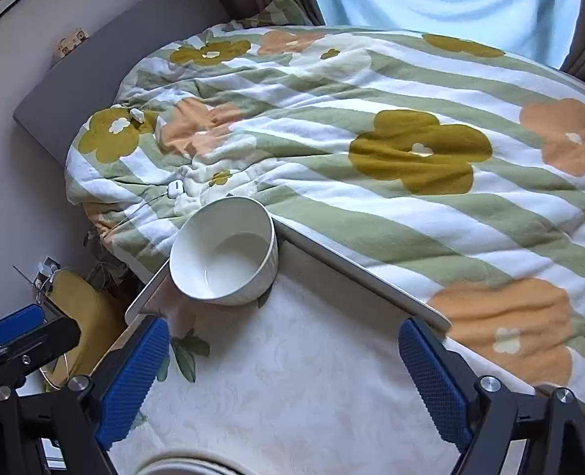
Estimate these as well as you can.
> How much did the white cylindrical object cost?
The photo doesn't show its price, so I can't tell.
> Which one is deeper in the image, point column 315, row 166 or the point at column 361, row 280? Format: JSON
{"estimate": "point column 315, row 166"}
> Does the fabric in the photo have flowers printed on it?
Yes, it has a flower print.
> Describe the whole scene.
A white cylindrical object, which looks like a roll or cup, sits on a pale surface with a leaf pattern. Behind it lies a striped green and white fabric printed with large flowers. Dark gripper parts with blue pieces are visible along the lower edges of the view.
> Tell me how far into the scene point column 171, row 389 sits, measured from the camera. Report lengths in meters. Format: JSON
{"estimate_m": 0.262}
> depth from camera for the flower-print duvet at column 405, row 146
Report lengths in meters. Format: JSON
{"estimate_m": 0.542}
